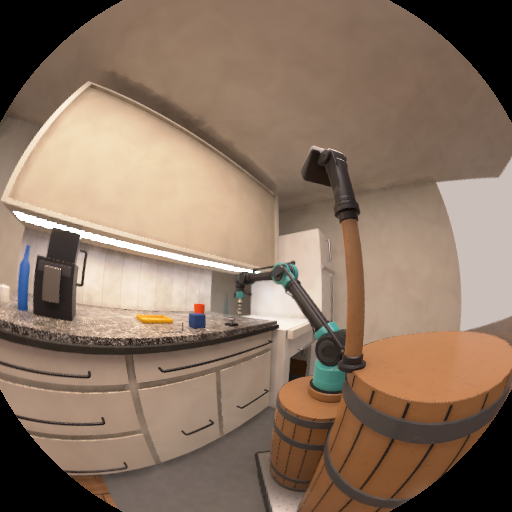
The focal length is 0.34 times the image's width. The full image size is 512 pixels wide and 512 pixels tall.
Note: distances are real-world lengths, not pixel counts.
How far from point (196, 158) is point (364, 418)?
6.123 ft

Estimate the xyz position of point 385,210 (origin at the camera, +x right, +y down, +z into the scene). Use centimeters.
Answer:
(207.4, -72.9, 218.2)

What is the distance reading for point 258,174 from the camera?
232.9 cm

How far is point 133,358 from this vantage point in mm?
536

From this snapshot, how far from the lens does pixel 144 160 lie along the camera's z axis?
99.6 centimetres

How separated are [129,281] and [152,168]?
992 mm

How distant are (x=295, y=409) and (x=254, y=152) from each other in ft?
7.649

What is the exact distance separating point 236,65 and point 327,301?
109.16 inches

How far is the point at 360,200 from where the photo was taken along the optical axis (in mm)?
2473

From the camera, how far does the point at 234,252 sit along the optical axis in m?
1.712

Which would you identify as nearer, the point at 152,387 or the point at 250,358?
the point at 152,387

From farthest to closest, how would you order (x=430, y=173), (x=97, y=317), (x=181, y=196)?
1. (x=430, y=173)
2. (x=181, y=196)
3. (x=97, y=317)

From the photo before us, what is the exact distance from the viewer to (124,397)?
42.9 cm

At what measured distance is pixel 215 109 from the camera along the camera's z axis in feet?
4.089

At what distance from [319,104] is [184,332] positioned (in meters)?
2.121

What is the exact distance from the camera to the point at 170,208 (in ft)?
3.894

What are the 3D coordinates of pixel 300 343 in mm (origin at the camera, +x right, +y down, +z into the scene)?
(453, 891, 1579)

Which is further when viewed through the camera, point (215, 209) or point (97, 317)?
point (215, 209)

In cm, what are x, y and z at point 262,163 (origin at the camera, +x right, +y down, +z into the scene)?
(8.7, -123.2, 209.2)

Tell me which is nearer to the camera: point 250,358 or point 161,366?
point 161,366

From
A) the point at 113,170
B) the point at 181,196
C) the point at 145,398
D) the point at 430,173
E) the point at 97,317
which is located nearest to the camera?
the point at 145,398

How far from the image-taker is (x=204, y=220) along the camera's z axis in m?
1.450

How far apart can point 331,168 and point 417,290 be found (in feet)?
8.697
